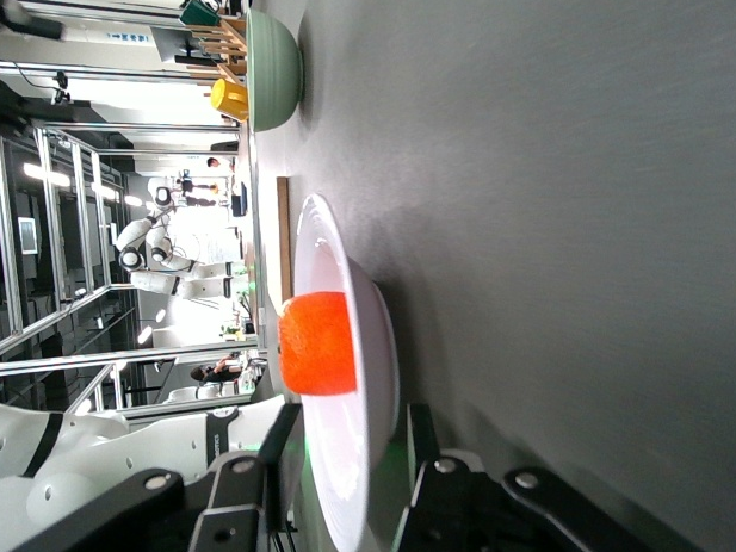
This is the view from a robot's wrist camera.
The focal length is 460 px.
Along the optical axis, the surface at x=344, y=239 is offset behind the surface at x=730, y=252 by 0.276 m.
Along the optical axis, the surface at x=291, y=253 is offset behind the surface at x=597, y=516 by 0.599 m.
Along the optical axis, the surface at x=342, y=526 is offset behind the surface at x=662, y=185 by 0.167 m.
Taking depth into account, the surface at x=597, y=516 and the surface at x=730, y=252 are 0.059 m apart.
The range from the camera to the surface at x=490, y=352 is 0.161 m.
